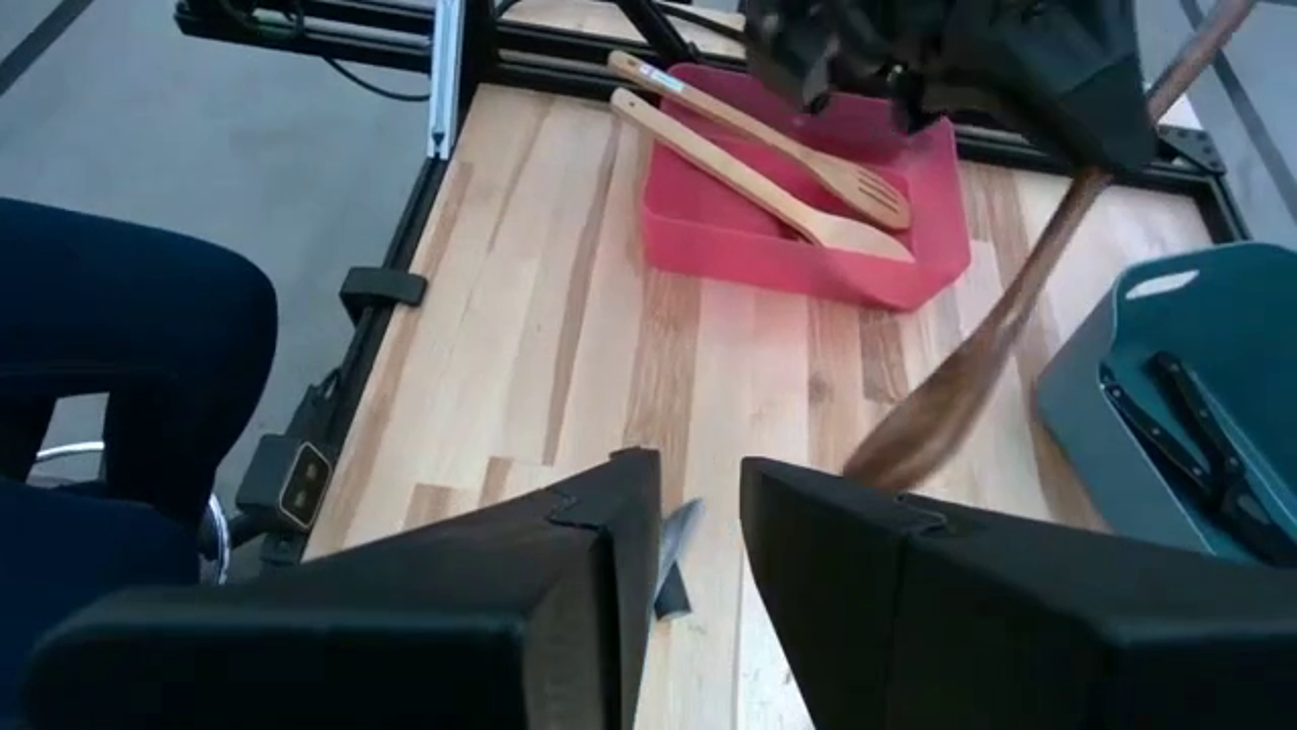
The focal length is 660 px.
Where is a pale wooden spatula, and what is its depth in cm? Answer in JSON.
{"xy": [848, 181], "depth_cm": 57.9}
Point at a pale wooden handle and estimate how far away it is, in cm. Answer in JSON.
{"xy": [633, 69], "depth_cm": 54.6}
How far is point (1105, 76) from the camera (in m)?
0.217
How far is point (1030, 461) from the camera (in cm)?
49.0
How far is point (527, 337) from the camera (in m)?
0.500
